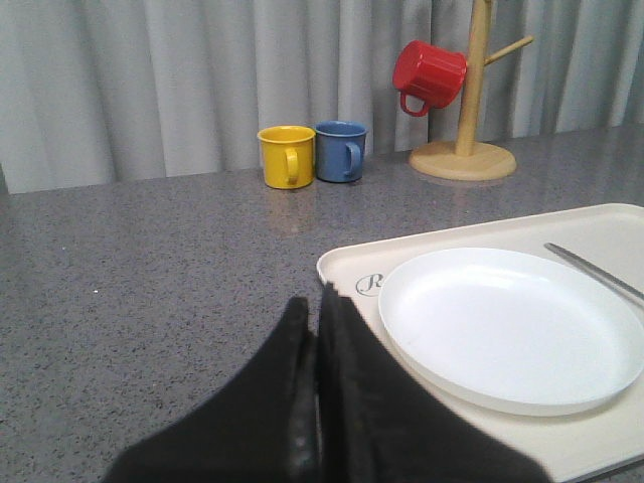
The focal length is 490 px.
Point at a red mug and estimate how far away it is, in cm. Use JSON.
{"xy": [428, 72], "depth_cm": 61.9}
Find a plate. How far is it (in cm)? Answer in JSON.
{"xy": [515, 332], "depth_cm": 36.9}
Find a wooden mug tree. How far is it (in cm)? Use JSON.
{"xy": [466, 160], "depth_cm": 70.5}
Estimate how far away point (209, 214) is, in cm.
57.7
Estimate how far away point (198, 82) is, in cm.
65.4
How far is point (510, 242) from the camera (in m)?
0.500
